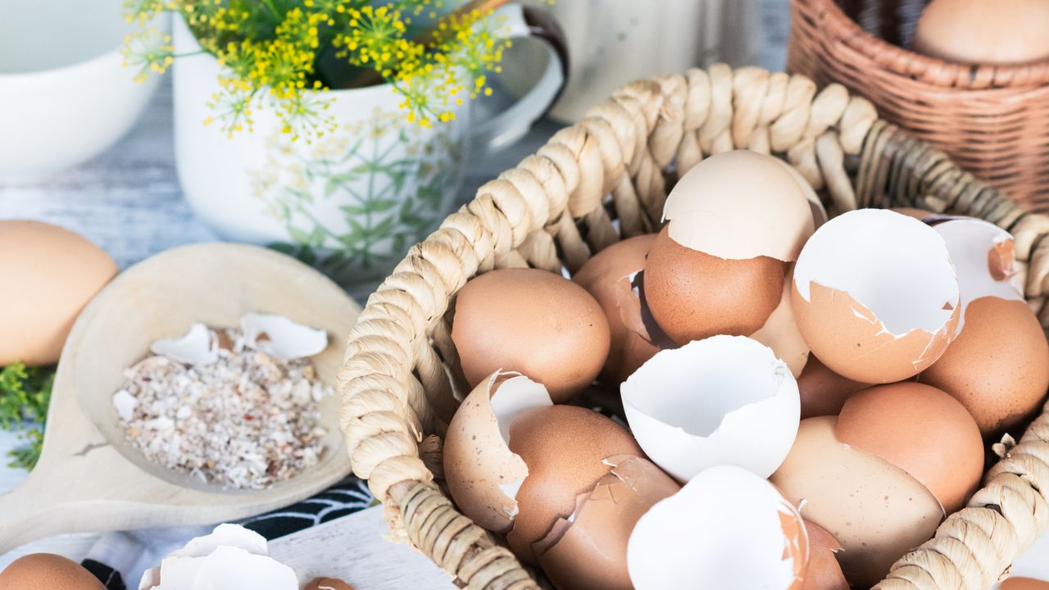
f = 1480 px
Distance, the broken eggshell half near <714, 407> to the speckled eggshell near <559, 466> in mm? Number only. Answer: 45
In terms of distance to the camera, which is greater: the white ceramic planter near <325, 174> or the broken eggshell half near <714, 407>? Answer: white ceramic planter
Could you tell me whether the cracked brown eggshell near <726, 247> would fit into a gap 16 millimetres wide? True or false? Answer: False
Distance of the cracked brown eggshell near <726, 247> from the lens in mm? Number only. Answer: 407
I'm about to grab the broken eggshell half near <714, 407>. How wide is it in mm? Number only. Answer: 46
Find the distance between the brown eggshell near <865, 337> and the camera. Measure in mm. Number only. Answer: 392
